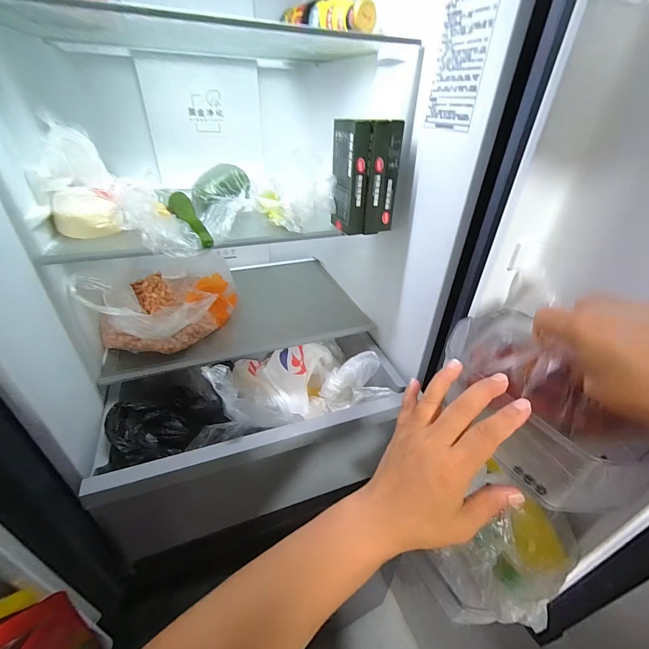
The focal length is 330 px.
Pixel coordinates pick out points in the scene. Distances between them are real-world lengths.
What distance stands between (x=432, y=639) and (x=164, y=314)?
1299 millimetres

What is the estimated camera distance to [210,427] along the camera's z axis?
47.7cm

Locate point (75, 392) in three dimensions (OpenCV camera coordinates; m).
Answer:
(-0.355, 0.097, 0.465)

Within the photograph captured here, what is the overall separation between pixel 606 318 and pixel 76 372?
595mm

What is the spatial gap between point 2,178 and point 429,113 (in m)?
0.52

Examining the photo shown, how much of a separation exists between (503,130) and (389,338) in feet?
1.21

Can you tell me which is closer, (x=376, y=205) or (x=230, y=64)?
(x=376, y=205)

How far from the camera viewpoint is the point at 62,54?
1.853 ft

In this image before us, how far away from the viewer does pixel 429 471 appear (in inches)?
9.72

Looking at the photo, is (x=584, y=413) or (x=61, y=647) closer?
(x=584, y=413)

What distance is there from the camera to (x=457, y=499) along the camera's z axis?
243 millimetres

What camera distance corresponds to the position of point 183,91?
2.126 ft

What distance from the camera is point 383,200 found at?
19.02 inches

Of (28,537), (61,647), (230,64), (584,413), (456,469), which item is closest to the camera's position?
(456,469)

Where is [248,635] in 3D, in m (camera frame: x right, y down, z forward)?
(-0.055, 0.227, 0.239)

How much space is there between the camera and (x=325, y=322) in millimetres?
914

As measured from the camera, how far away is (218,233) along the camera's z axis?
460 millimetres

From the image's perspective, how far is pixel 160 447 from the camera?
0.48 metres

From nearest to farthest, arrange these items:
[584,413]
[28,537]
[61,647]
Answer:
[584,413] → [61,647] → [28,537]

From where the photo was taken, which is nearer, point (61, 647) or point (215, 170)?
point (61, 647)

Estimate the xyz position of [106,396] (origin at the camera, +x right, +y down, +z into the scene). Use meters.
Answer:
(-0.355, 0.117, 0.532)

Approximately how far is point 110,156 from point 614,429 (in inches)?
34.36

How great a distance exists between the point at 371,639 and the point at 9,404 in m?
1.36
